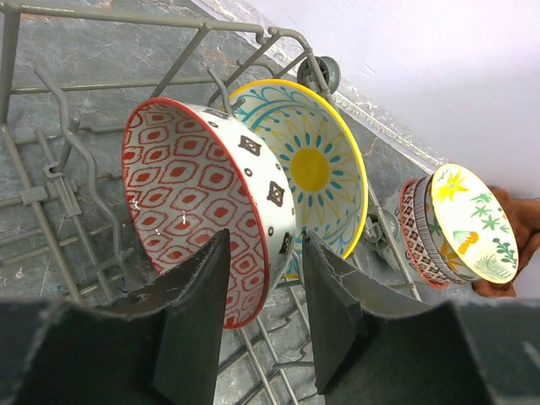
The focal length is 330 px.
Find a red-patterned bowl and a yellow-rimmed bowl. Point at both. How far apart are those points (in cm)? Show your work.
Red-patterned bowl: pixel (201, 175), depth ≈ 20.8 cm
Yellow-rimmed bowl: pixel (306, 134), depth ≈ 22.8 cm
Gap in the image plane ≈ 7.5 cm
Depth gap = 22.8 - 20.8 = 2.0 cm
Distance = √(gap in the image plane² + depth gap²) = √(7.5² + 2.0²) = 7.8 cm
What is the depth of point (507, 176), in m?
0.567
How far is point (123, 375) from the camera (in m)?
0.046
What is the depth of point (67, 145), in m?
0.163
